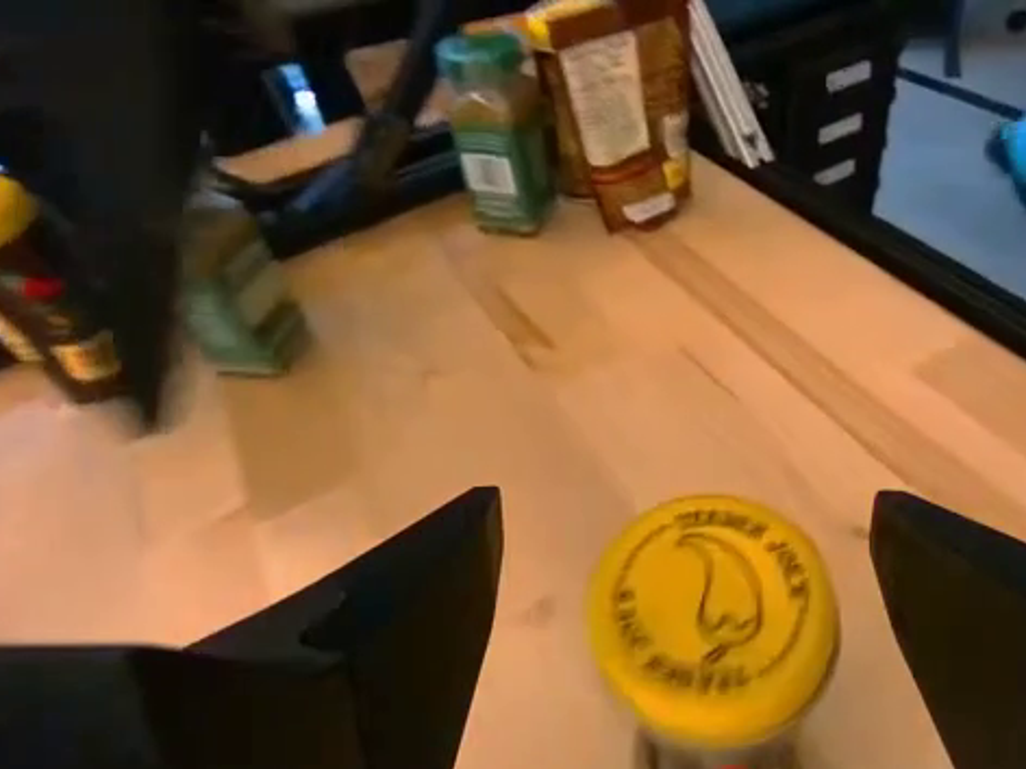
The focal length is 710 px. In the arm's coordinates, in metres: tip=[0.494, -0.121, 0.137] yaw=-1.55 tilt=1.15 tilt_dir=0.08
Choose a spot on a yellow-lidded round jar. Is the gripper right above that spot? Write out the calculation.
Yellow-lidded round jar: at (714, 620)
Going straight down, the gripper lands at: (684, 619)
Gap right in the image ≈ 0.006 m
Gap up in the image ≈ -0.001 m
Image right, in the arm's axes = (cos(yaw), sin(yaw)) = (cos(-1.55), sin(-1.55)) = (0.021, -1.000)
Image up, in the arm's axes = (-sin(yaw), cos(yaw)) = (1.000, 0.021)
Move = gap right × image right + gap up × image up = 0.006 × (0.021, -1.000) + (-0.001) × (1.000, 0.021) = (-0.001, -0.006) m
Goal = tip + move = (0.494, -0.121) + (-0.001, -0.006) = (0.493, -0.127) m
Distance to move = √((-0.001)² + (-0.006)²) = 0.006 m
Lined up (within 0.02 m)? 0.006 < 0.02, so yes
